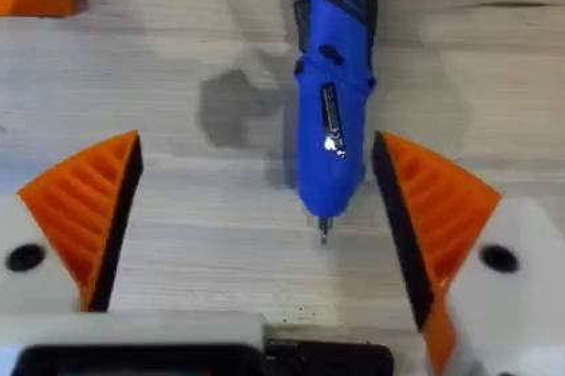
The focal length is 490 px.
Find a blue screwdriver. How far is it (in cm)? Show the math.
Position in the image: (338, 6)
Opposite edges: (295, 76), (372, 76)
Apparent span = 372 − 295 = 77 px
True span ≈ 5.1 cm
Distance from the camera = focal length × true span ÷ apparent span = 490 × 5.1 ÷ 77 = 32.5 cm
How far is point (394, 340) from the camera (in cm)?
40.6
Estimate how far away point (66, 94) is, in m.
0.368
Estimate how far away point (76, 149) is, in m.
0.377
